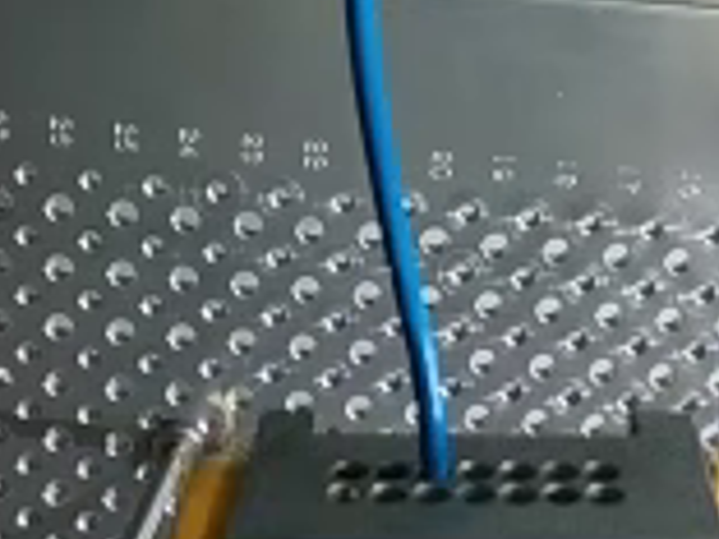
What's the range from the camera to the surface at (195, 352)? Answer in centimetres. Just the number.
46.2
how about the surface at (504, 499), is it farther than 20 cm from the camera
No
Is the grey connector at (477, 509) less than 18 cm out from the lens?
Yes
With the surface at (559, 527) as zero, what's the depth of the surface at (66, 416)? Answer in centimetres. Just the number.
35.8
What's the camera's distance to the surface at (615, 29)? Answer in centimetres. Just the number.
42.5
What's the z-distance of the surface at (375, 357) from the camera? Answer in centimetres. Just the number.
45.8
how far is it the grey connector at (477, 509) to the surface at (195, 352)
Answer in centimetres. Just the number.
35.2
